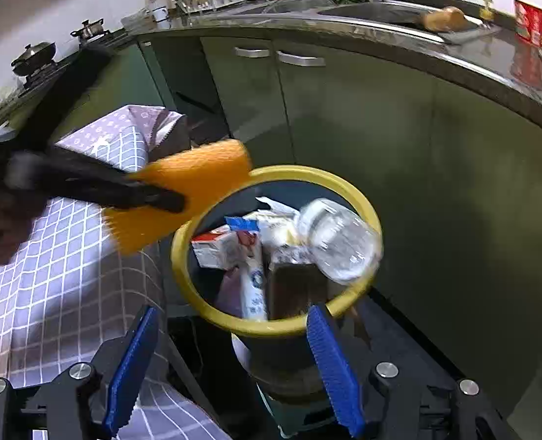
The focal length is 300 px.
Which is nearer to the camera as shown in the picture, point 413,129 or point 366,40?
point 366,40

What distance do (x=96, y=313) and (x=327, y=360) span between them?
232 mm

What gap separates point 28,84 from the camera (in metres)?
1.304

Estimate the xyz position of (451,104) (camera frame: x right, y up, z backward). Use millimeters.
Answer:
(271, 170, -368)

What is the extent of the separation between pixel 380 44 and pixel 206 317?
0.458m

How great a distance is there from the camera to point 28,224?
0.574 ft

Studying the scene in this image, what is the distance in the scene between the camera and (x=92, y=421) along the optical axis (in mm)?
54

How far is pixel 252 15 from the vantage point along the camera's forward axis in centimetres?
70.8

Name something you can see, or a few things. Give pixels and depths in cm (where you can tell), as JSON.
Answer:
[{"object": "clear plastic bottle", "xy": [339, 237]}, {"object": "purple checked cloth", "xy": [34, 297], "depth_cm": 25.9}]

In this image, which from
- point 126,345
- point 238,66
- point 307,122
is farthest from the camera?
point 238,66

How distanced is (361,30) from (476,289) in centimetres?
52.9

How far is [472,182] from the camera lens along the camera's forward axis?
41.0 centimetres

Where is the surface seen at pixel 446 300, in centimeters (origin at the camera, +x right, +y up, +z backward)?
(41.7, -17.7, -60.4)

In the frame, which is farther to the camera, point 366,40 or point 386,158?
point 386,158

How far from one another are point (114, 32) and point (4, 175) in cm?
220.8

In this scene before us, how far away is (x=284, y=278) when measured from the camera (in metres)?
0.311

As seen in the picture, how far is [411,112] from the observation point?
44.5 centimetres

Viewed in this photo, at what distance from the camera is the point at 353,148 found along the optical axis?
2.075 ft
